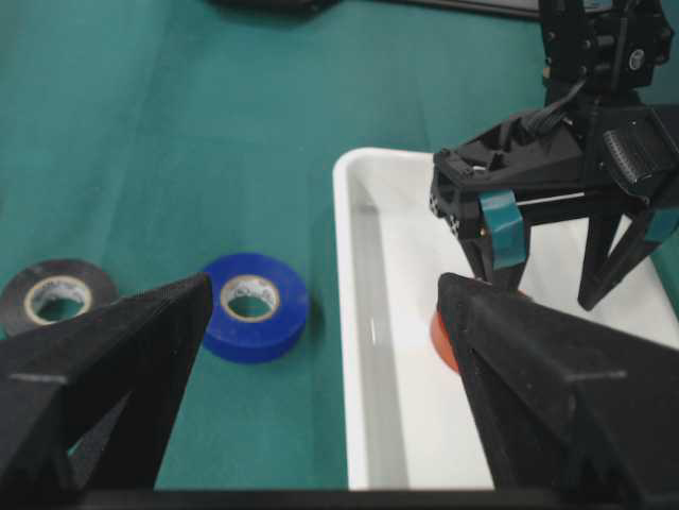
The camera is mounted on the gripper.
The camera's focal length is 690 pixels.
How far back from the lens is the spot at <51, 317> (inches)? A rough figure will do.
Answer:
The camera is 16 inches from the spot at <51, 317>.
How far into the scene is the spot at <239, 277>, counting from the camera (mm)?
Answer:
435 millimetres, roughly.
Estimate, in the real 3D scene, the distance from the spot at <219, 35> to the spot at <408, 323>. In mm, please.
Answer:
Just about 347 millimetres.
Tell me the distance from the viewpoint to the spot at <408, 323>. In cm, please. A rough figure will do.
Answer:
Approximately 45 centimetres.
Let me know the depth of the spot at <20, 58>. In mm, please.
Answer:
I'd say 566 millimetres.
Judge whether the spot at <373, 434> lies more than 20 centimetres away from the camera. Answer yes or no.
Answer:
yes
